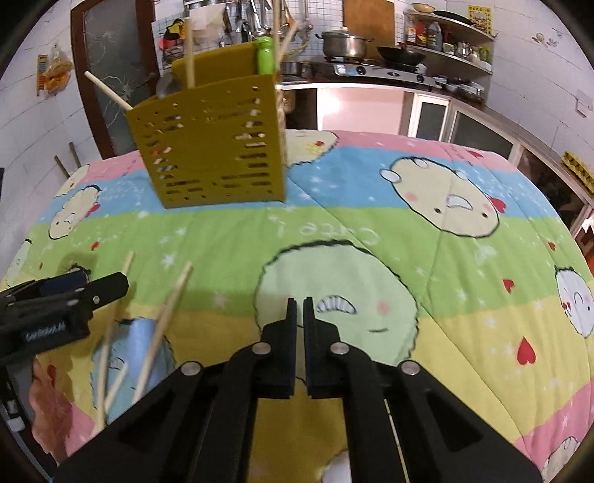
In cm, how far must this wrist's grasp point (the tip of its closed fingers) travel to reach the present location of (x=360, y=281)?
5.5

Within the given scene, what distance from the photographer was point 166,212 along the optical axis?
0.233 metres

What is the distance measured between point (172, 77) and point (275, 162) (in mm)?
171

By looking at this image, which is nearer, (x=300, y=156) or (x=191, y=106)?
(x=191, y=106)

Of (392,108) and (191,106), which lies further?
(392,108)

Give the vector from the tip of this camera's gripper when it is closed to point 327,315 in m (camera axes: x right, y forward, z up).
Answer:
(0.019, 0.016, -0.011)

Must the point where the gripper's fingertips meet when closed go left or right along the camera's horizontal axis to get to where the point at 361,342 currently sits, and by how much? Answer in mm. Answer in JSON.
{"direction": "right", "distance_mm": 39}

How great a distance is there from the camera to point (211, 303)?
155 millimetres

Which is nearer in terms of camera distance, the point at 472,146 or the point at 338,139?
the point at 338,139

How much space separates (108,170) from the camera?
0.343 m

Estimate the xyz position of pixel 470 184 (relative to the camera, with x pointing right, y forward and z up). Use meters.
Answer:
(0.231, 0.233, 0.079)

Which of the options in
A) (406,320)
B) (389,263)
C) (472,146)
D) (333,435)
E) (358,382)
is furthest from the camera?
(472,146)

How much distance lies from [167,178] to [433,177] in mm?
313

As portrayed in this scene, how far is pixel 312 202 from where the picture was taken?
0.742 ft

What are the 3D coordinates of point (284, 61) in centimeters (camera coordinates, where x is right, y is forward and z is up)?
(-8.4, 108.5, 113.0)

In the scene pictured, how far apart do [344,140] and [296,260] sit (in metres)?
0.224

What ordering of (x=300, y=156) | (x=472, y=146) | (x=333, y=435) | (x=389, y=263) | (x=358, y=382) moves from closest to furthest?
(x=358, y=382) < (x=333, y=435) < (x=389, y=263) < (x=300, y=156) < (x=472, y=146)

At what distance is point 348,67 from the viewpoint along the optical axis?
2.793ft

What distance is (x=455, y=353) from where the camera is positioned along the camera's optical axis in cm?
11.6

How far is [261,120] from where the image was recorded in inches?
6.81

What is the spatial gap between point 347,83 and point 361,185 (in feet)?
2.988

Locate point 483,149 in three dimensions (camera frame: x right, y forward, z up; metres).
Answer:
(1.091, 0.927, 0.556)

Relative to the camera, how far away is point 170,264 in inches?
7.13

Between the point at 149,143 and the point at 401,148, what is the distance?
0.324 meters

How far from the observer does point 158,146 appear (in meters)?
0.183

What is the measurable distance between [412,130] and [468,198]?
1208 mm

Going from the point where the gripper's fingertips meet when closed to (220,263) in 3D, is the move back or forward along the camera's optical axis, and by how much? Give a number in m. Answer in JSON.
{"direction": "forward", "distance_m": 0.050}
